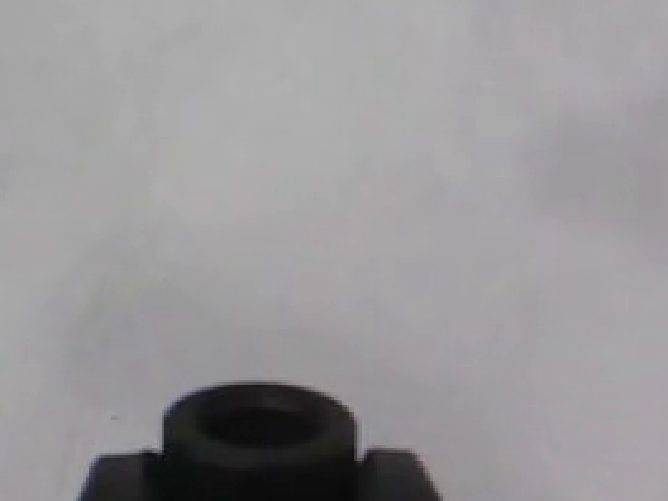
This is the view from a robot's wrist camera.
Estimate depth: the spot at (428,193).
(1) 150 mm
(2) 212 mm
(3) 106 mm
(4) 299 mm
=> 4
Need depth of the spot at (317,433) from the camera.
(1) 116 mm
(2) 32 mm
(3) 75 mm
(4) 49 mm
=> 1
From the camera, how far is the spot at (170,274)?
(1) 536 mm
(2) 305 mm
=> 2
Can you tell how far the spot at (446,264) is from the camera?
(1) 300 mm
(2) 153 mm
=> 1
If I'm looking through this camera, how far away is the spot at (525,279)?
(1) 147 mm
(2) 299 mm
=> 2
